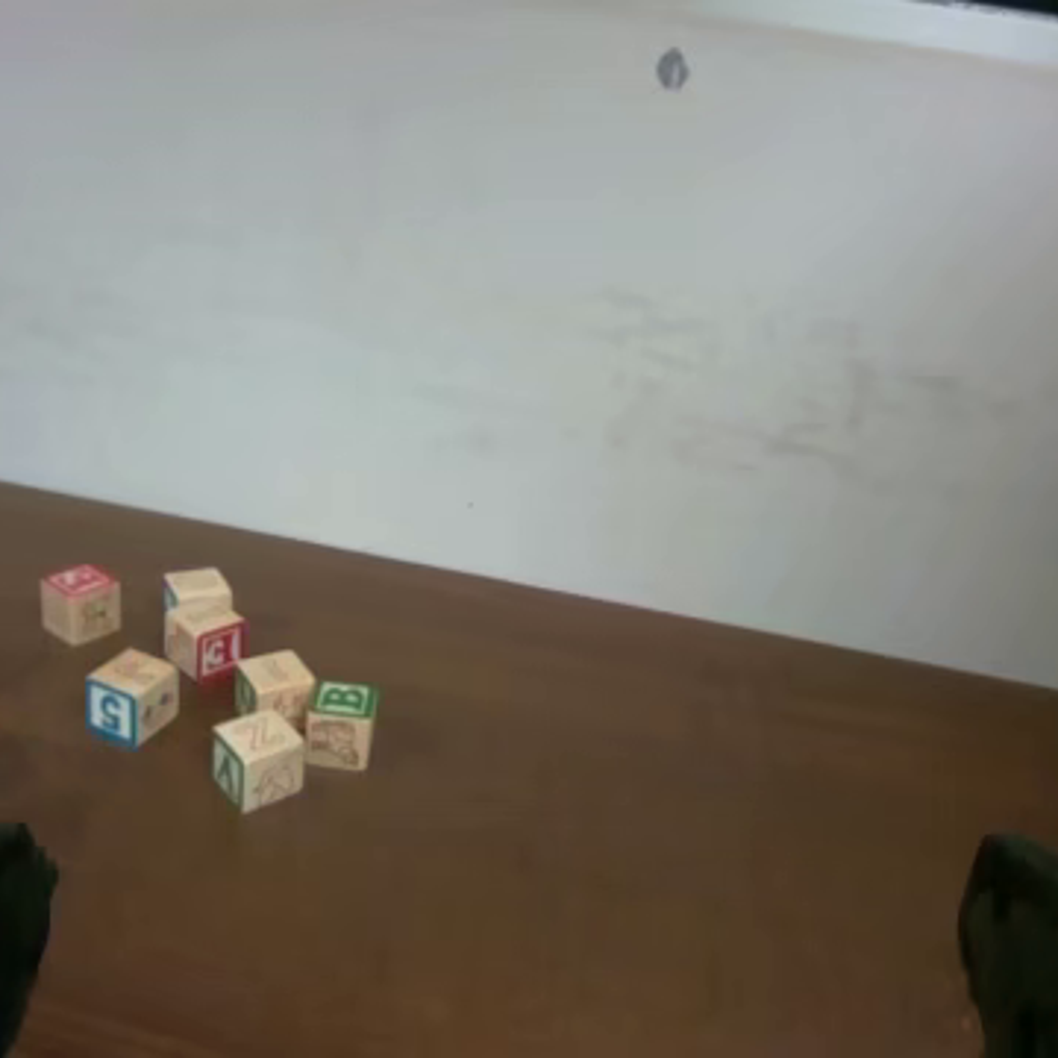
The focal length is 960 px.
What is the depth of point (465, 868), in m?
0.413
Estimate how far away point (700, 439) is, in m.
0.612
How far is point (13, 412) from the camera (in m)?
0.671
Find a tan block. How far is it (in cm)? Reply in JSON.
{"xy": [80, 592], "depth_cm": 51.4}
